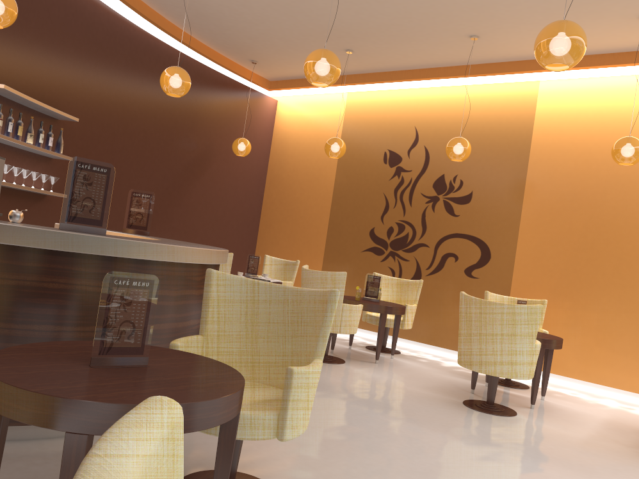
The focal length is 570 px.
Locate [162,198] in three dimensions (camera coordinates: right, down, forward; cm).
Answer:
(-231, -61, 836)

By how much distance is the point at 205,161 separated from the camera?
356 inches

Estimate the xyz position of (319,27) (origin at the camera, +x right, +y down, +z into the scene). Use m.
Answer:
(0.00, -2.69, 7.19)

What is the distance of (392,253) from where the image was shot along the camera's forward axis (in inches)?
339

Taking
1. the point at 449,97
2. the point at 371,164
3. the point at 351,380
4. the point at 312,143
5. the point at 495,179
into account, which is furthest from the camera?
the point at 312,143

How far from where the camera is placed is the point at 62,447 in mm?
2915

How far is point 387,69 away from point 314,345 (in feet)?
21.3

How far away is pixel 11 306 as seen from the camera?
2.84m

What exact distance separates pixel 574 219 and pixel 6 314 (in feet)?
21.2

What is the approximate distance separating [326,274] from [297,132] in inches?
179

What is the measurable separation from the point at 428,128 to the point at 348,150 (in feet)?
4.67

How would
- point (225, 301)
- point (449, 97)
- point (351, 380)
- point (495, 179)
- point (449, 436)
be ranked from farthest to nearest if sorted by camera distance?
1. point (449, 97)
2. point (495, 179)
3. point (351, 380)
4. point (449, 436)
5. point (225, 301)

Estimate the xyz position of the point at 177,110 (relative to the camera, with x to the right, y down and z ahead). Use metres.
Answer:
(-2.10, -1.91, 8.42)

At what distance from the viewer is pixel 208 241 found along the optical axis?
9300mm

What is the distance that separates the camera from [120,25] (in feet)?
23.7

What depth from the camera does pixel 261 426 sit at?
7.97 feet

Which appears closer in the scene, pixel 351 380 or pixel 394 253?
pixel 351 380

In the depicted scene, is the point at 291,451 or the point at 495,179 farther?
the point at 495,179

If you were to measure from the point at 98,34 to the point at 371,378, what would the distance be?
5.17 metres

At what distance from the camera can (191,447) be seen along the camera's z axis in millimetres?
3173

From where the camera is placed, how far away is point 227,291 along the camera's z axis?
2994 millimetres

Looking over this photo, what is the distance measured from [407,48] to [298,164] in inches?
122

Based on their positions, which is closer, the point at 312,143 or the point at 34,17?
the point at 34,17
